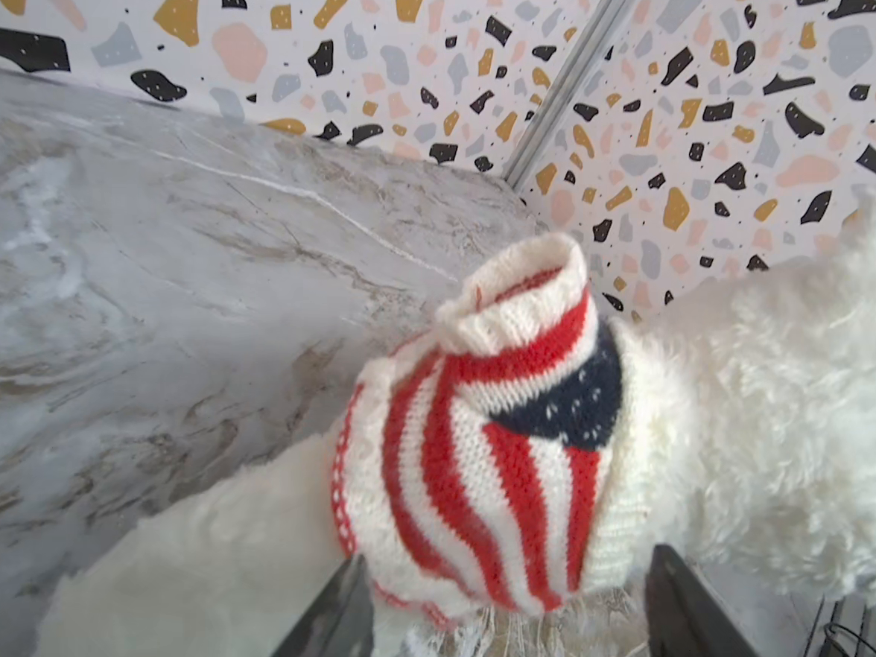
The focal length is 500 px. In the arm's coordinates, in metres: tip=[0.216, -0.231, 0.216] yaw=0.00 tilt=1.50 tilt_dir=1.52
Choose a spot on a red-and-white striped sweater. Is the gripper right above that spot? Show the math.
Red-and-white striped sweater: at (483, 445)
Going straight down, the gripper lands: below the image
Gap right in the image ≈ -0.007 m
Gap up in the image ≈ 0.027 m
Image right, in the arm's axes = (cos(yaw), sin(yaw)) = (cos(0.00), sin(0.00)) = (1.000, 0.000)
Image up, in the arm's axes = (-sin(yaw), cos(yaw)) = (0.000, 1.000)
Move = gap right * image right + gap up * image up = -0.007 * (1.000, 0.000) + 0.027 * (0.000, 1.000) = (-0.007, 0.027) m
Target = tip + move = (0.216, -0.231) + (-0.007, 0.027) = (0.209, -0.204) m
Length of the move = sqrt((-0.007)^2 + 0.027^2) = 0.028 m
Lined up (within 0.02 m)? 0.028 >= 0.02, so no
